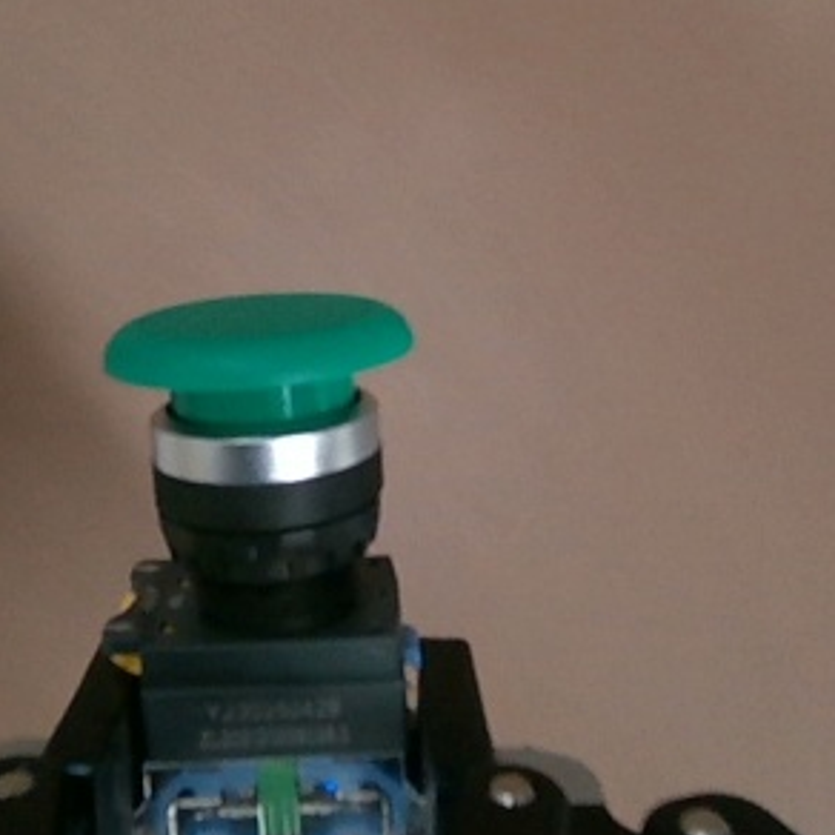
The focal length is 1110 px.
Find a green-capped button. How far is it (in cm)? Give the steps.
Location: (250, 364)
Endpoints: (110, 372), (395, 358)
Apparent span = √((395 - 110)² + (372 - 358)²) = 285 px
Real span ≈ 3.6 cm
Distance from the camera = focal length · real span / apparent span = 1110 · 3.6 / 285 = 14.0 cm
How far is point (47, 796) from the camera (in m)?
0.12
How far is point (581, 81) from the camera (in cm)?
39.2
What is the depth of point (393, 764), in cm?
13.6
